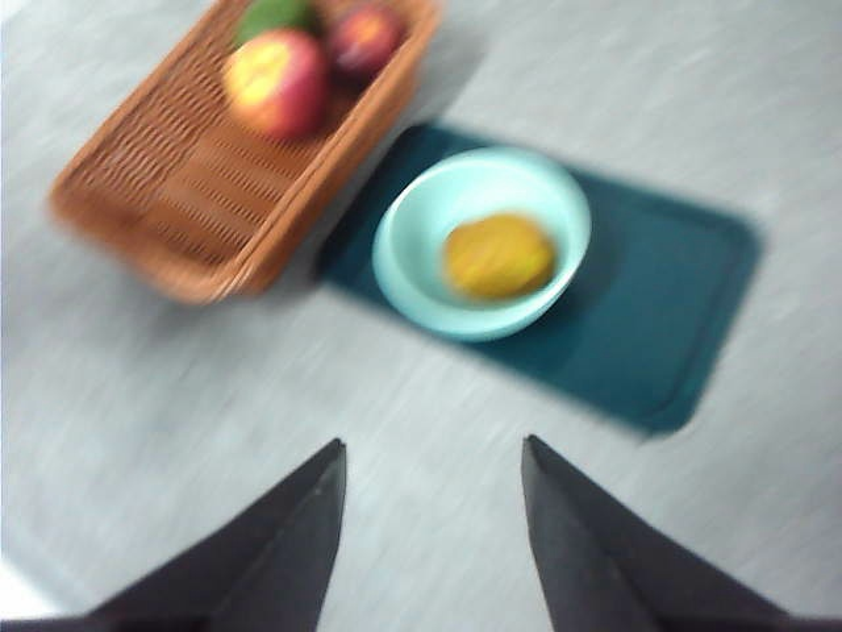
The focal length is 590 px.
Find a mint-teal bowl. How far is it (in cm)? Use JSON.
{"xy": [396, 257], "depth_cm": 36.6}
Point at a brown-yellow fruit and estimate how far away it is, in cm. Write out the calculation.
Position in the image: (499, 257)
Edges: (442, 261), (555, 252)
Apparent size = √((555 - 442)² + (261 - 252)²) = 113 px
Real size ≈ 6.9 cm
Depth = focal length · real size / apparent size = 590 · 6.9 / 113 = 36.0 cm
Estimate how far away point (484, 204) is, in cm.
39.6
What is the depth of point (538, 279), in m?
0.353
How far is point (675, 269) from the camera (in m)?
0.376
